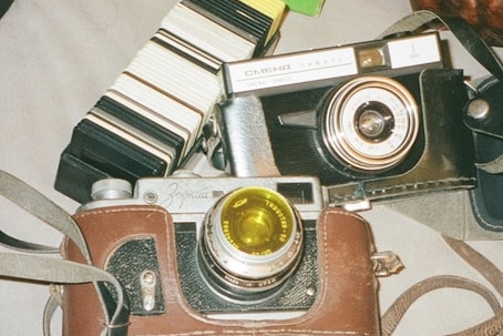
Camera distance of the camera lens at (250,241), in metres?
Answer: 0.450 m.
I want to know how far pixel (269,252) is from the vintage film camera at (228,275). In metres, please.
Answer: 0.021 m.
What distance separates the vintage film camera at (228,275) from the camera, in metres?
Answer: 0.453 m.
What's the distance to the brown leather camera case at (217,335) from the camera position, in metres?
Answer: 0.458 m.
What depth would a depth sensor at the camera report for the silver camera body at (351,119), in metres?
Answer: 0.514 m.
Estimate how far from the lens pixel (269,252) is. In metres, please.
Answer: 0.449 m.
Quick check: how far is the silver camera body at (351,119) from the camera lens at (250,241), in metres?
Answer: 0.095 m.
